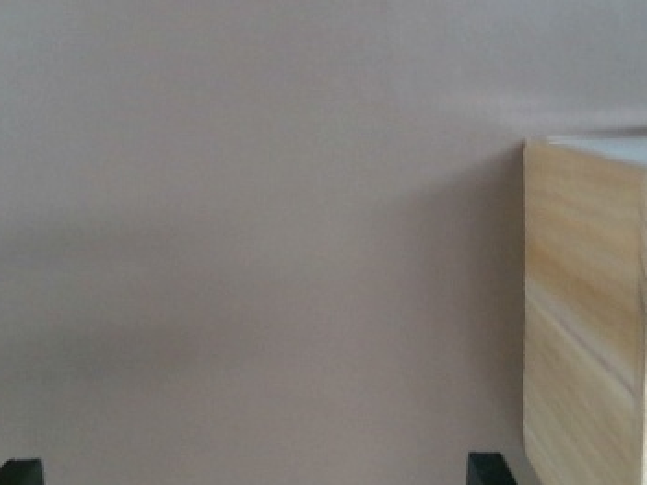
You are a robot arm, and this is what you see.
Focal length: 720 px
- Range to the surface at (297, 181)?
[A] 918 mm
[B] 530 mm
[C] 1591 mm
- [B] 530 mm
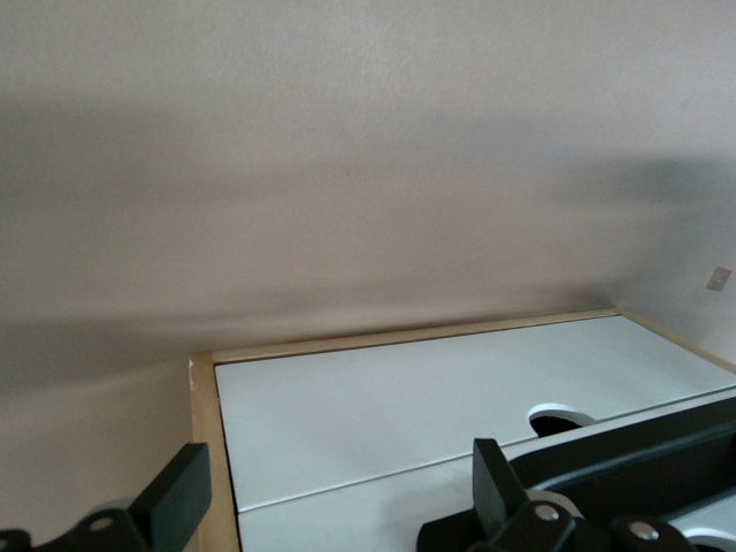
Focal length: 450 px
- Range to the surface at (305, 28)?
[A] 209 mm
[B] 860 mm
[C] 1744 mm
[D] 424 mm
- [A] 209 mm
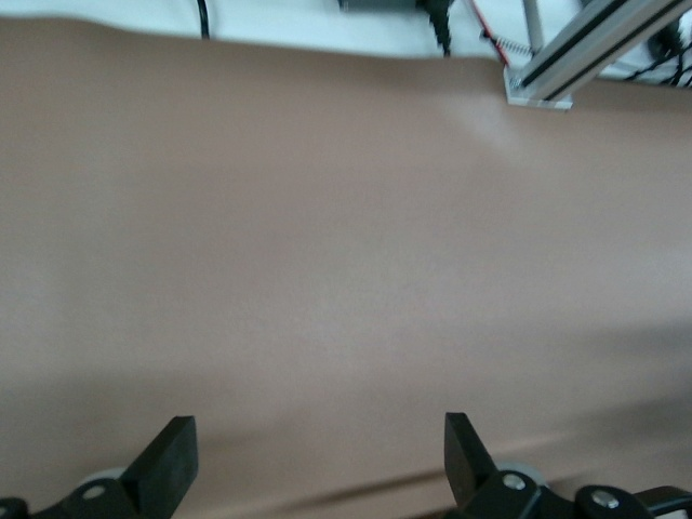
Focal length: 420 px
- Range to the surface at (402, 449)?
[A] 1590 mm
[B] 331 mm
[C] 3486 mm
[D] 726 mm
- [B] 331 mm
